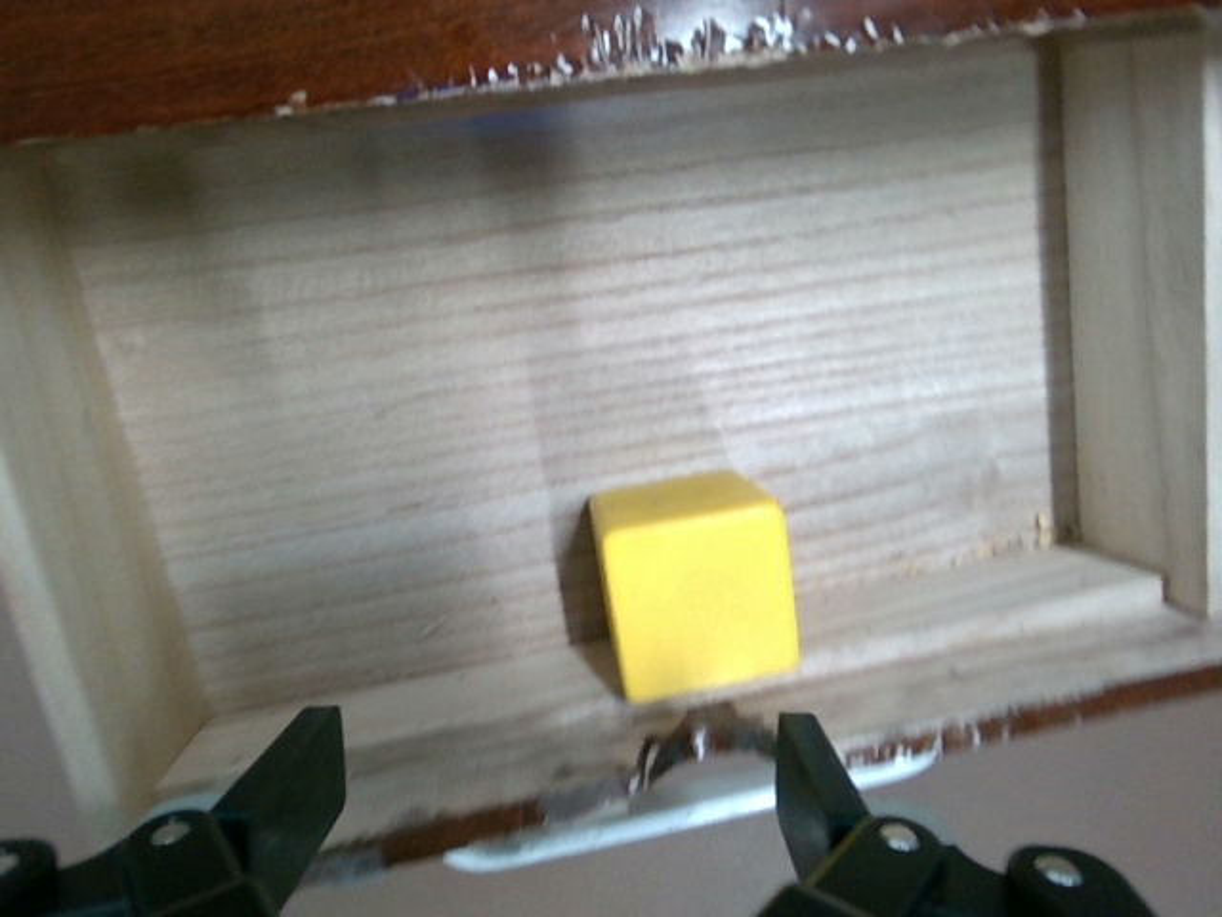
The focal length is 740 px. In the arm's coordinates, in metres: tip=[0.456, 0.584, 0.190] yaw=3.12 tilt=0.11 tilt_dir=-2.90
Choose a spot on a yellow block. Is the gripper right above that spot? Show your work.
Yellow block: at (694, 549)
Where the gripper would land: (556, 622)
Gap right in the picture ~ 0.035 m
Gap up in the picture ~ 0.033 m
Picture right, in the arm's axes = (cos(yaw), sin(yaw)) = (cos(3.12), sin(3.12)) = (-1.000, 0.022)
Picture up, in the arm's axes = (-sin(yaw), cos(yaw)) = (-0.022, -1.000)
Move = gap right * picture right + gap up * picture up = 0.035 * (-1.000, 0.022) + 0.033 * (-0.022, -1.000) = (-0.036, -0.032) m
New position = tip + move = (0.456, 0.584) + (-0.036, -0.032) = (0.420, 0.552) m
Length of the move = sqrt((-0.036)**2 + (-0.032)**2) = 0.048 m
Lined up (within 0.02 m)? 0.048 >= 0.02, so no
